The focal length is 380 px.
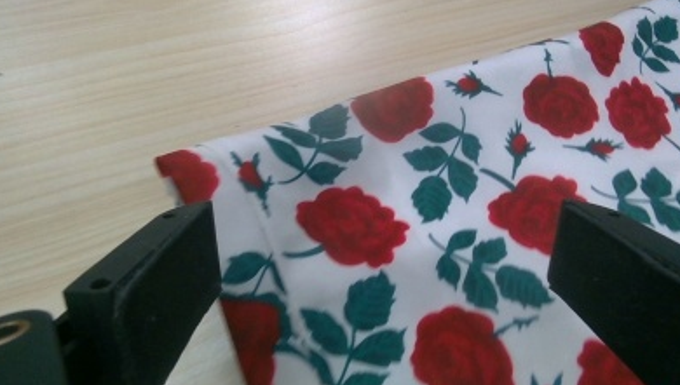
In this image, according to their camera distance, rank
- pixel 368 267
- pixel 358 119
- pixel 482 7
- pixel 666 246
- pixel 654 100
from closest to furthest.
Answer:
pixel 666 246 → pixel 368 267 → pixel 358 119 → pixel 654 100 → pixel 482 7

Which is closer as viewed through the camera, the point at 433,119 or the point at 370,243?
the point at 370,243

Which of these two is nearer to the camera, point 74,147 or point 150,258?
point 150,258

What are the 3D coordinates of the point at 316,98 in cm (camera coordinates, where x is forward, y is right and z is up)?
(18.1, -1.1, 4.5)

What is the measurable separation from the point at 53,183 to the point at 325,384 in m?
0.134

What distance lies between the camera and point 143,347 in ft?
0.205

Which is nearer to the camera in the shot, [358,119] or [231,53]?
[358,119]

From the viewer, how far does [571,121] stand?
0.164 metres

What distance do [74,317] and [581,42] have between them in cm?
20.9

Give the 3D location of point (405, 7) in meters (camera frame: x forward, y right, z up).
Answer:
(0.222, 0.039, 0.109)

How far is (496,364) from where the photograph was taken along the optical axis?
0.117 m

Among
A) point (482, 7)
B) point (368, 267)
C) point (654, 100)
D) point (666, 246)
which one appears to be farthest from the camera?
point (482, 7)

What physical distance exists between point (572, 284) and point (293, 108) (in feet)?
0.442

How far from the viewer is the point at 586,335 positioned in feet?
0.395

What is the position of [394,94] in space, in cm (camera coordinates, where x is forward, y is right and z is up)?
(15.8, 2.3, 4.1)

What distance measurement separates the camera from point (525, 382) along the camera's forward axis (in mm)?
115

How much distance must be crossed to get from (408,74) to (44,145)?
169 mm

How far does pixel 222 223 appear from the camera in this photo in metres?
0.112

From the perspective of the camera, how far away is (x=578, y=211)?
0.078 metres

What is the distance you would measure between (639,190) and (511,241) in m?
0.061

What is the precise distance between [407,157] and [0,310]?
0.498 feet

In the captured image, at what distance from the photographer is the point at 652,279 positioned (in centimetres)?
6.2

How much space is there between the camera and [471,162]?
0.154 metres
